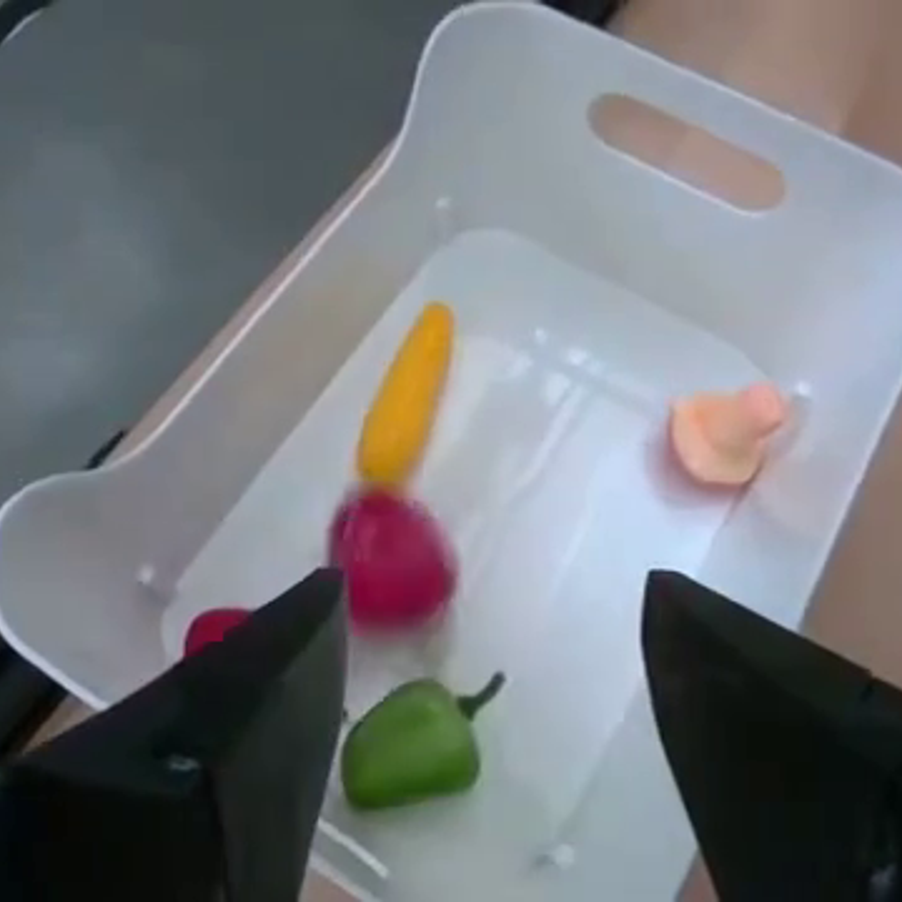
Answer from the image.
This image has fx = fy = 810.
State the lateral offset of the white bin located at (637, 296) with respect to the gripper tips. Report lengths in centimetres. right by 5.8
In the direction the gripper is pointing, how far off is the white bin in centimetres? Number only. 17.4
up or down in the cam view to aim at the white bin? up
